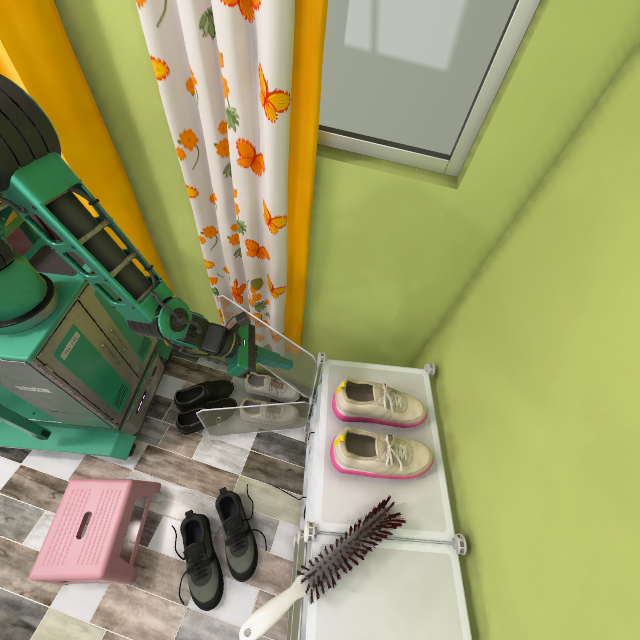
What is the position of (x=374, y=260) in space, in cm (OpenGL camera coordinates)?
(14.7, 16.0, -84.0)

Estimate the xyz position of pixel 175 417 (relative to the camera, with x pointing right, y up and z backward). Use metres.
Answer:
(-0.663, -0.447, -1.431)

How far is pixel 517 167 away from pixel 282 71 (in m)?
0.453

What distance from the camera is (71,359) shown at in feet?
2.827

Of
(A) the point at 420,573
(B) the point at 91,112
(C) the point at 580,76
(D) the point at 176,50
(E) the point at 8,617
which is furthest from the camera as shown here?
(E) the point at 8,617

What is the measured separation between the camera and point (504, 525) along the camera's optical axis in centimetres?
58.7

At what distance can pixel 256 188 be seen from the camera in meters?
0.718

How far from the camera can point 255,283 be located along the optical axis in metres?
0.954

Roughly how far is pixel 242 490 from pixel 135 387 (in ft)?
1.967

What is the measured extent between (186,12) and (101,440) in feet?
4.439

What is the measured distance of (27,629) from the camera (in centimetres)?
99.6

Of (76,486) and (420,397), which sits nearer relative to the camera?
(420,397)

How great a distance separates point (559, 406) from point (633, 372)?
12.7 cm

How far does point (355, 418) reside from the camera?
0.800m

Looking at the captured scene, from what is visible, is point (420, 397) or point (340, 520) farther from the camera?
point (420, 397)

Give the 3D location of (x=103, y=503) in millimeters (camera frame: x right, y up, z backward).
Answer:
(-712, -603, -1026)

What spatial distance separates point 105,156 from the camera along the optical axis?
0.774 metres

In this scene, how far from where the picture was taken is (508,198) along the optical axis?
0.628 meters

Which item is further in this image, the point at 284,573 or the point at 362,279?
the point at 284,573

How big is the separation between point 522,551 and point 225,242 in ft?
3.077

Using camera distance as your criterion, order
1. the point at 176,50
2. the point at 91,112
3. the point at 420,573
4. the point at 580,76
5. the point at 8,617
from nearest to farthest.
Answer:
the point at 580,76 < the point at 176,50 < the point at 420,573 < the point at 91,112 < the point at 8,617

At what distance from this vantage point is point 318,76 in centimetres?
54.6

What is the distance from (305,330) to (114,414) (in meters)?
0.739
